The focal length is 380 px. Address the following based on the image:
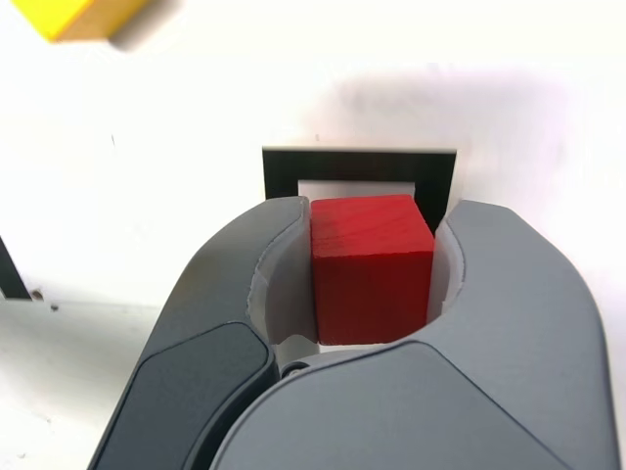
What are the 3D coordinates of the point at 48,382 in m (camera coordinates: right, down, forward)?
(-0.211, 0.118, 0.305)

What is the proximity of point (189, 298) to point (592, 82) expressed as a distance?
0.193 metres

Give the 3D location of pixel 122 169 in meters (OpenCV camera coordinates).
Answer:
(-0.102, -0.036, 0.207)

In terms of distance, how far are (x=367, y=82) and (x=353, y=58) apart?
1.2 centimetres

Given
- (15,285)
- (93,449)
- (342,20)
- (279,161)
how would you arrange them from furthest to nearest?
1. (93,449)
2. (15,285)
3. (279,161)
4. (342,20)

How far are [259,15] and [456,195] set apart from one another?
12.8 cm

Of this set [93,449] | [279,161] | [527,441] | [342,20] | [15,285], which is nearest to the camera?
[527,441]

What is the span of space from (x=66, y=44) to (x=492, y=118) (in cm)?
20.4

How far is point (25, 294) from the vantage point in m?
0.259

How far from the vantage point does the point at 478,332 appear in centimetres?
6.4

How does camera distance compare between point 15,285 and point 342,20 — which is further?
point 15,285

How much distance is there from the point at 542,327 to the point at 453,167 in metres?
0.142

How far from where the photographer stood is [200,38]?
0.172 m

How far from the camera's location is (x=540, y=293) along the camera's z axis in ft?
0.232

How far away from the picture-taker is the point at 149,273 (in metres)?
0.241

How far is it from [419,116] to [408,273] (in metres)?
0.097

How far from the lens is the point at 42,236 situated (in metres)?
0.233

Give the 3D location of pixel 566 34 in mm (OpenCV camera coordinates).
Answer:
(109, -85, 160)

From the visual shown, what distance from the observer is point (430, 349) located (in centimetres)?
6.2

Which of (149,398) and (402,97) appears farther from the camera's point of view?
(402,97)

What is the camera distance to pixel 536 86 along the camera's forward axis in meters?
0.171

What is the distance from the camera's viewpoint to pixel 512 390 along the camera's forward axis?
2.15 inches

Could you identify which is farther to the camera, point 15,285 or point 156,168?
point 15,285
